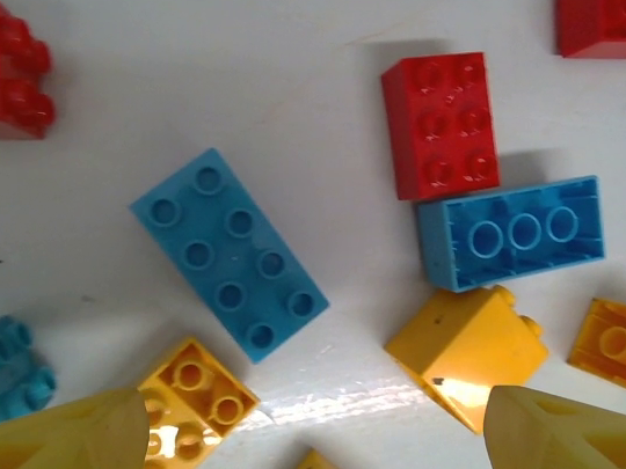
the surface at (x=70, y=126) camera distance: 14.7cm.
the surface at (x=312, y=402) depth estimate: 16.9cm.
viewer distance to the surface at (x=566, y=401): 8.1cm.
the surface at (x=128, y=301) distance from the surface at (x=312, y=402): 7.6cm.
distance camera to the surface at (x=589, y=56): 18.4cm.
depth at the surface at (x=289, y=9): 16.2cm.
